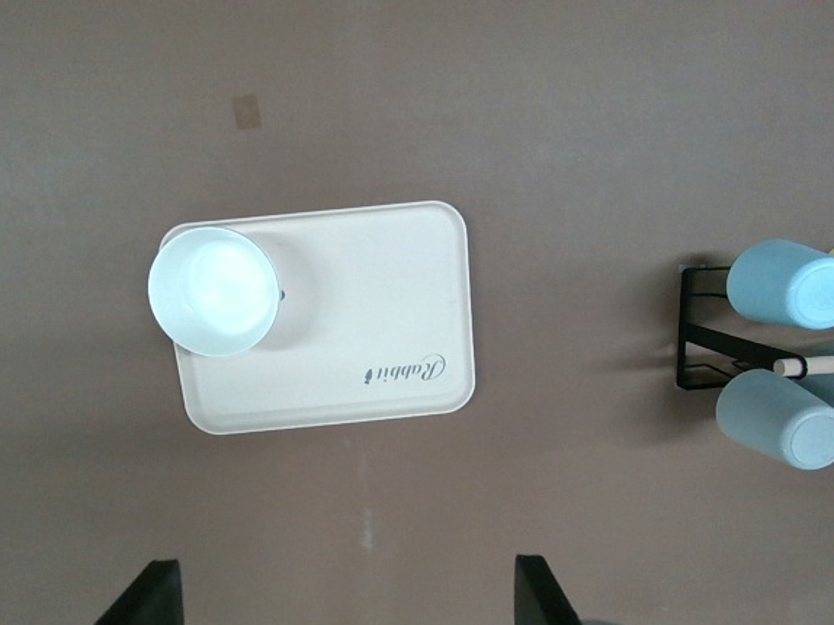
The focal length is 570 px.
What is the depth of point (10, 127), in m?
0.53
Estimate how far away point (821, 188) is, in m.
0.57
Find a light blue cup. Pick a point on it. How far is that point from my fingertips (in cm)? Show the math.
Where the fingertips would meet: pixel (351, 568), depth ≈ 16.4 cm
Light blue cup: pixel (783, 282), depth ≈ 45.1 cm
Forward = object depth − fingertip depth = 45.1 − 16.4 = 28.7 cm
Right of the fingertips ≈ 33.2 cm
Down from the fingertips ≈ -12.1 cm
Distance = √(forward² + right² + down²) = √(28.7² + 33.2² + (-12.1)²) = 45.5 cm
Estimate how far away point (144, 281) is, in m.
0.57
